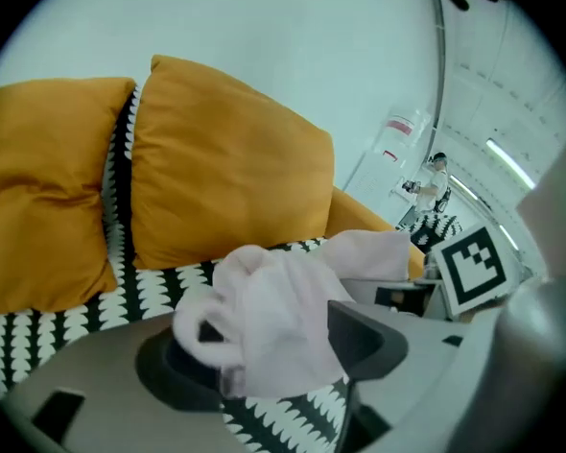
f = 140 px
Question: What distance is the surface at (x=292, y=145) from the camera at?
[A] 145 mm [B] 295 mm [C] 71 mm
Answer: B

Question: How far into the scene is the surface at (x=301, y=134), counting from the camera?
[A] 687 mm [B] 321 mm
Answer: B

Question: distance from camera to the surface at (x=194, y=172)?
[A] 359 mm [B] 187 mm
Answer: B

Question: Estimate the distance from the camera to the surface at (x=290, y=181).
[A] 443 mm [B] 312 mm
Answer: B

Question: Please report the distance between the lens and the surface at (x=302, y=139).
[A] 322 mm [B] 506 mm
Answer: A

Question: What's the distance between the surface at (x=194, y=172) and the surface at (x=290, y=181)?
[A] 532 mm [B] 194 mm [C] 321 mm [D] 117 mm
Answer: B

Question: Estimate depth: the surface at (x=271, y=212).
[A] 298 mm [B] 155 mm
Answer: A

